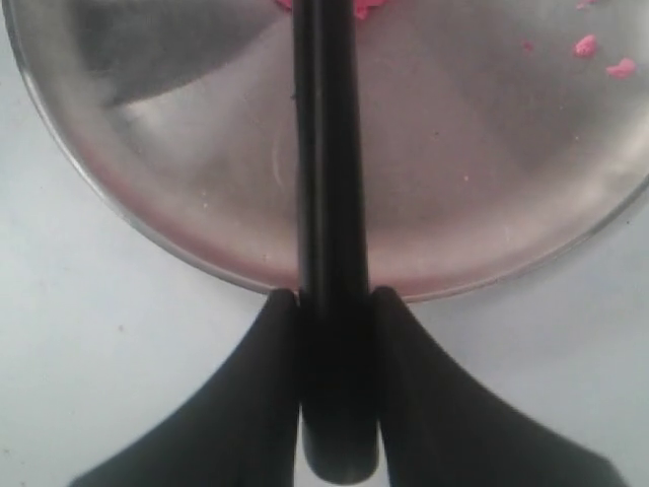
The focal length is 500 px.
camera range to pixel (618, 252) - 201 millimetres
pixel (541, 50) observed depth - 199 millimetres
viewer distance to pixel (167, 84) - 199 millimetres
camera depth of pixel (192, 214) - 195 millimetres
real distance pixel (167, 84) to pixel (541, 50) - 148 millimetres
